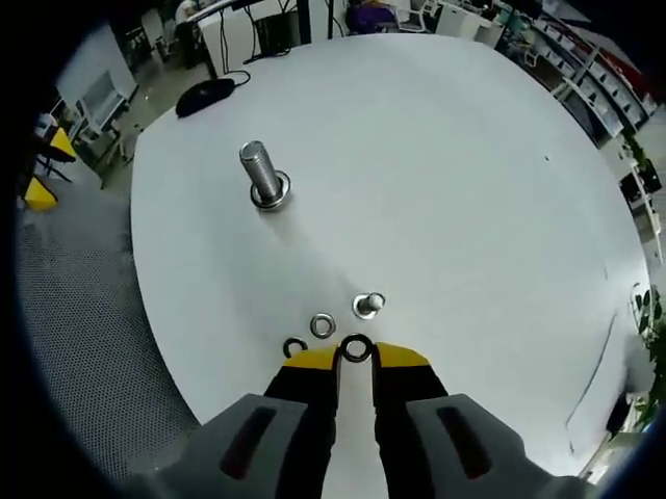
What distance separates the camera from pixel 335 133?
21.6 centimetres

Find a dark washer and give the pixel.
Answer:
[358,349]

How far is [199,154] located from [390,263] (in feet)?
0.840

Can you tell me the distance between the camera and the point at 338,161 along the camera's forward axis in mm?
203

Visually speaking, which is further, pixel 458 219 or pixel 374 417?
pixel 458 219

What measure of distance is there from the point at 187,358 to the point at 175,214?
149 millimetres

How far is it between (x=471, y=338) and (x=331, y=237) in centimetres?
14.9

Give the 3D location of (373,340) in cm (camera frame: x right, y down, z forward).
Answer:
(2.0, 6.9, 15.6)

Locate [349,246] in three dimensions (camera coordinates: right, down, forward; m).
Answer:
(0.002, -0.001, 0.177)

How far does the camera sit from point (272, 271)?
170mm

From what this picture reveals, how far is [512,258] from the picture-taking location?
0.584ft

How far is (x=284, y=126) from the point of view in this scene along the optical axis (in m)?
0.220

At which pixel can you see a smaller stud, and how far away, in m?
(368, 305), 0.162 m

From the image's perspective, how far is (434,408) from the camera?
49 mm

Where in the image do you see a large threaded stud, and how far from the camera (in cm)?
(264, 175), 14.7 cm

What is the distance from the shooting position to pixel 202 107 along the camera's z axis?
240 mm

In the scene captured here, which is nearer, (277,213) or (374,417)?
(374,417)

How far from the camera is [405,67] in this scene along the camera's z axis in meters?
0.280

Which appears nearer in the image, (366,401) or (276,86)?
(366,401)

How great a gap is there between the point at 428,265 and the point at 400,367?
0.372ft
